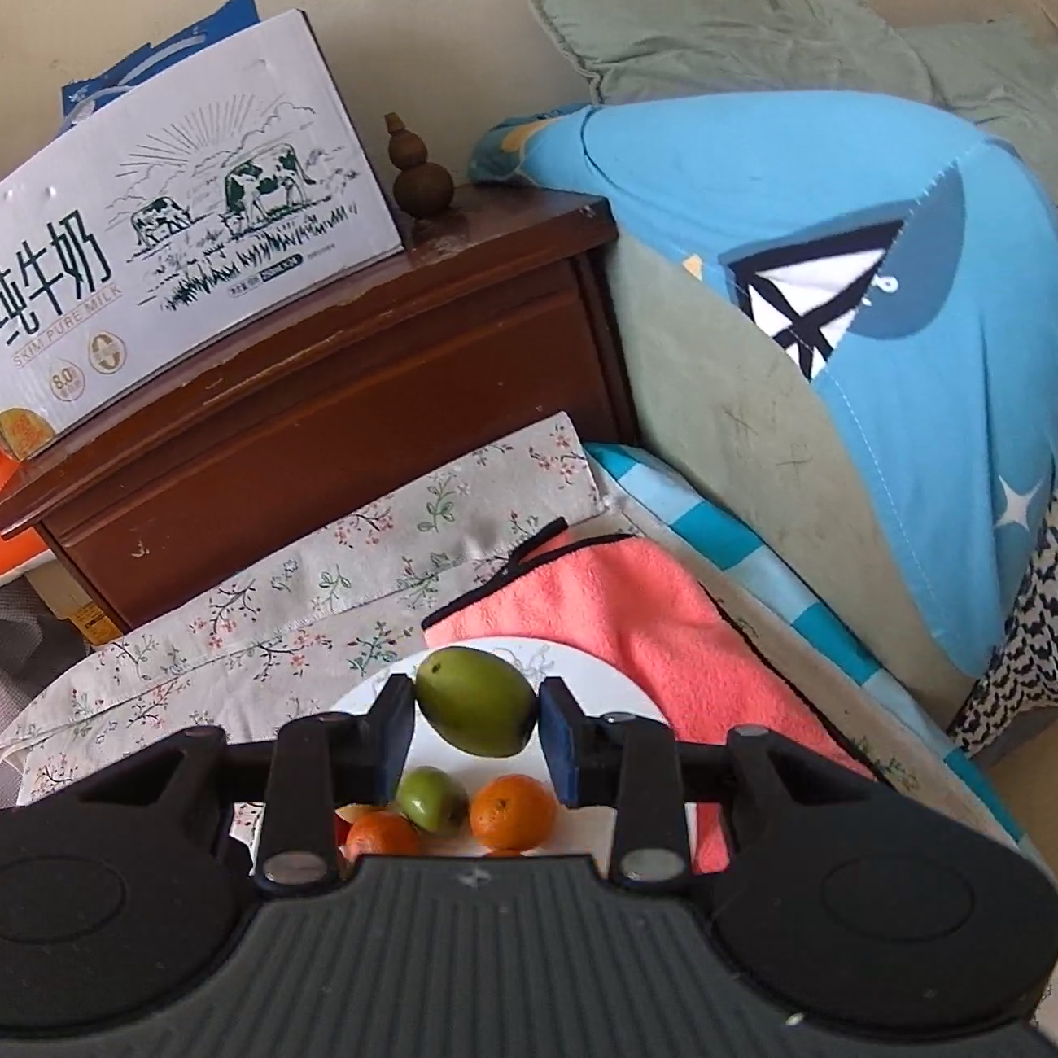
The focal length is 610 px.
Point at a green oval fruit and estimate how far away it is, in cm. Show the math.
Pixel: (478, 703)
Edge pixels: (452, 745), (496, 657)
Apparent size = √((496 − 452)² + (745 − 657)²) = 98 px
Real size ≈ 2.3 cm
Depth = focal length × real size ÷ apparent size = 610 × 2.3 ÷ 98 = 14.3 cm
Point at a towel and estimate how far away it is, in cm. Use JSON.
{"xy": [618, 601], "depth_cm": 28.8}
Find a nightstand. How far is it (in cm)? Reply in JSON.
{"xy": [483, 332], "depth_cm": 38.2}
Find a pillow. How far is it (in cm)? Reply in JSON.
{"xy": [636, 49], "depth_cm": 44.1}
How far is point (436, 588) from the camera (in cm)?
38.9
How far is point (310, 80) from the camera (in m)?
0.300
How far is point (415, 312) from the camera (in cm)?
35.0
